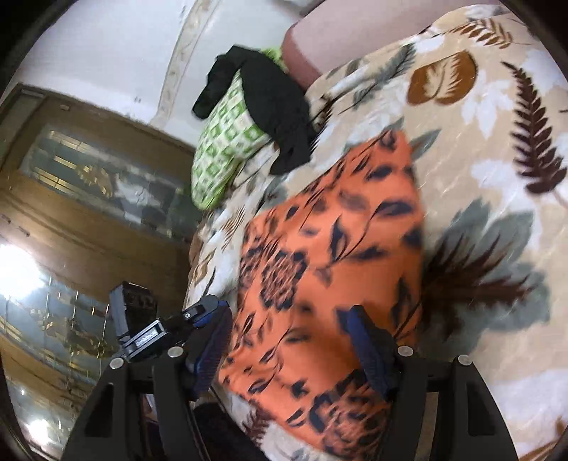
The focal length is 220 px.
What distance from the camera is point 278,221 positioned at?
269mm

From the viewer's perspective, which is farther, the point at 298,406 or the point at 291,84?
the point at 291,84

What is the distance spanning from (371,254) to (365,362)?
85 millimetres

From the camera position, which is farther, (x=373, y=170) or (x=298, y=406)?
(x=373, y=170)

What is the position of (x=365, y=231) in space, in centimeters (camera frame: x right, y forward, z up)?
(6.1, 16.0, 1.4)

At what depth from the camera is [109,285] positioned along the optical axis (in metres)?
0.817

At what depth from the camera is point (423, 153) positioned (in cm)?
19.3

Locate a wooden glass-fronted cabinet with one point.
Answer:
[71, 198]

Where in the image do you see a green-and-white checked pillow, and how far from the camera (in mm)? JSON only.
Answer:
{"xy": [223, 149], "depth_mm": 534}

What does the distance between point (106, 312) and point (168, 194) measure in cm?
72.4

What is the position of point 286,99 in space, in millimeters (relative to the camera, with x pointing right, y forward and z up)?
(-1, 411, 341)

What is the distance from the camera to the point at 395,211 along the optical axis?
0.482ft

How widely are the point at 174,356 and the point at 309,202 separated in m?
0.192

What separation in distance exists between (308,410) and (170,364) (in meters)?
0.111

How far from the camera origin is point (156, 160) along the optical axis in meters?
0.991

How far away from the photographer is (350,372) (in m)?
0.120

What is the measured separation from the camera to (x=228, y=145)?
52.2 cm

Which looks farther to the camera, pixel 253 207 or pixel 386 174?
pixel 253 207

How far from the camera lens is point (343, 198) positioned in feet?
0.609
